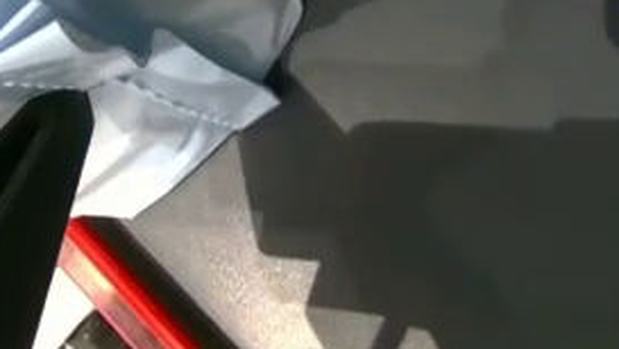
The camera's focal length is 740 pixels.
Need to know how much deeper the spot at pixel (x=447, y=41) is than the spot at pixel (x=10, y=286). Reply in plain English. 69 millimeters more distance.
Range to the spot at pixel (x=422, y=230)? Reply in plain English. The spot at pixel (x=422, y=230) sits about 166 millimeters away.
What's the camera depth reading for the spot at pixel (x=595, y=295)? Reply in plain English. Depth: 157 millimeters.
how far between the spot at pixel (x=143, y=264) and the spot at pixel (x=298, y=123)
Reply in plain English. Approximately 54 millimeters.
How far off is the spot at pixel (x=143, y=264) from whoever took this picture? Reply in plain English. I'd say 190 millimeters.
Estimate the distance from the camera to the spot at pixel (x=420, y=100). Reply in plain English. Looks like 166 millimeters.
